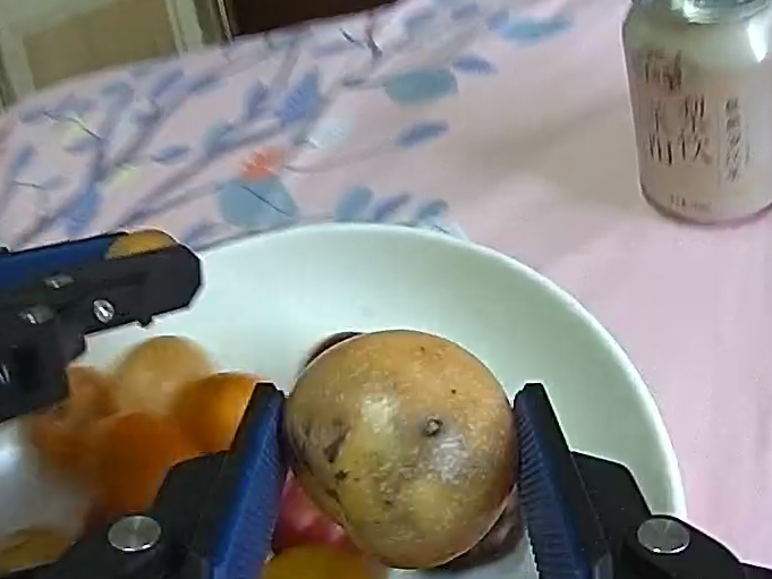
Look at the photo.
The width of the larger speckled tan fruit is 1.7 in.
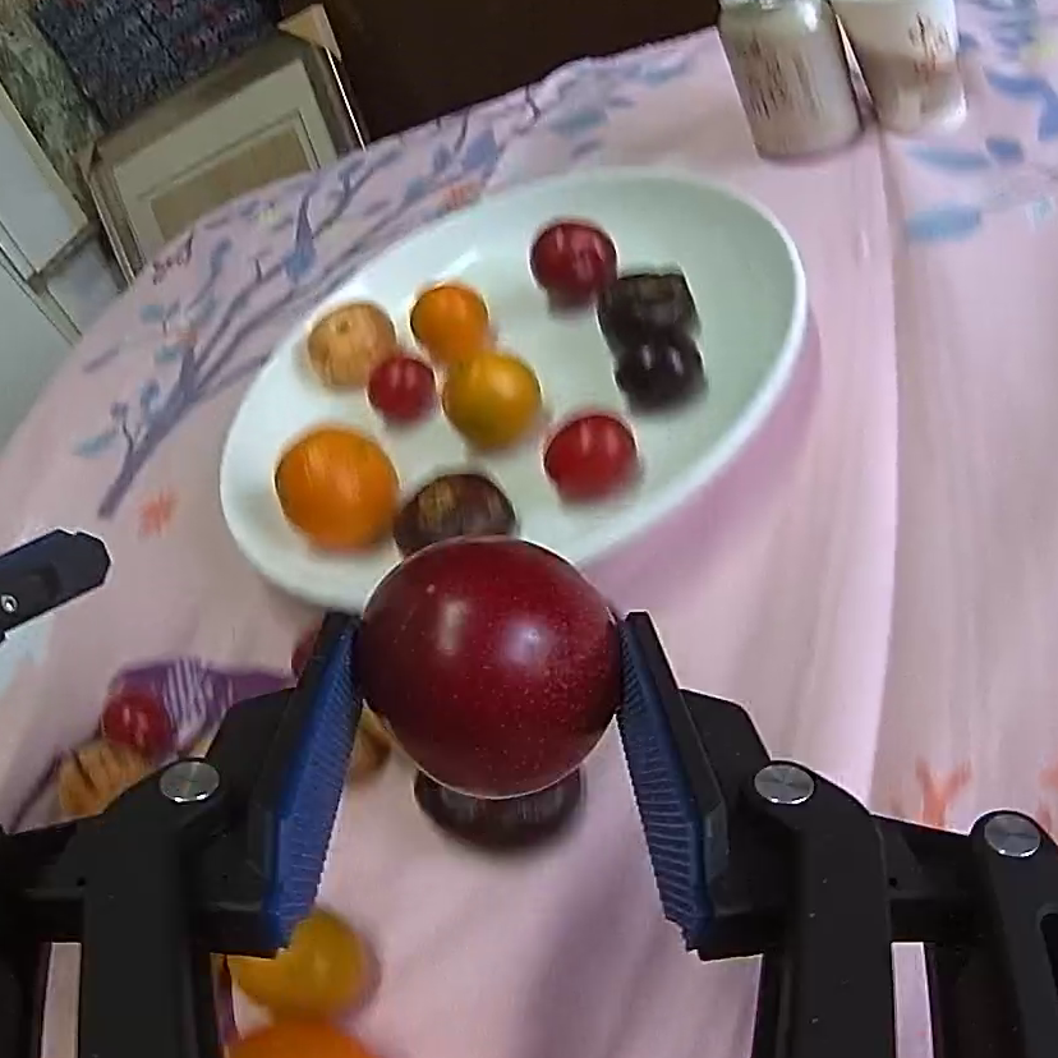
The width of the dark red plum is 1.6 in.
